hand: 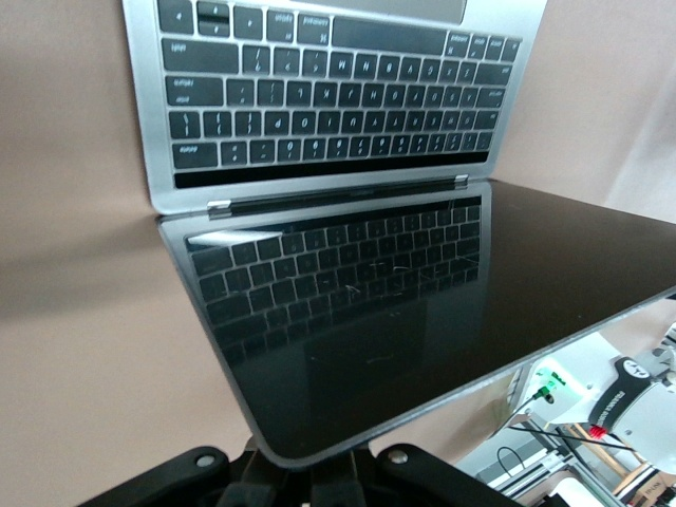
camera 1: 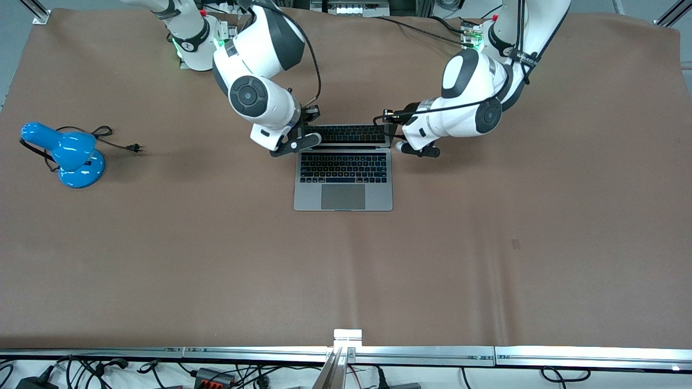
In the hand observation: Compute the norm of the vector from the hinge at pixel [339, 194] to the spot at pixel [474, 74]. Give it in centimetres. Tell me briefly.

14.5 centimeters

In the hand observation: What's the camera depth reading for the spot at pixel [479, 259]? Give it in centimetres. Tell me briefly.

Roughly 21.0 centimeters from the viewpoint.

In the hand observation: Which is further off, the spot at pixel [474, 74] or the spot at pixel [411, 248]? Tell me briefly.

The spot at pixel [474, 74] is further away.

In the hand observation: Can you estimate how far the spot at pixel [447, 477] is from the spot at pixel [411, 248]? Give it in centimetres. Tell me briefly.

Around 13.6 centimeters.

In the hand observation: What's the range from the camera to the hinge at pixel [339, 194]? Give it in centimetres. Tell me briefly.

Estimated at 31.9 centimeters.

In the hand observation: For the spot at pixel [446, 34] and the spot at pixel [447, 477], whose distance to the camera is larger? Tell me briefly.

The more distant is the spot at pixel [446, 34].

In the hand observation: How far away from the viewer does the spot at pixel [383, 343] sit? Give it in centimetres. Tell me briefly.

Estimated at 14.3 centimeters.

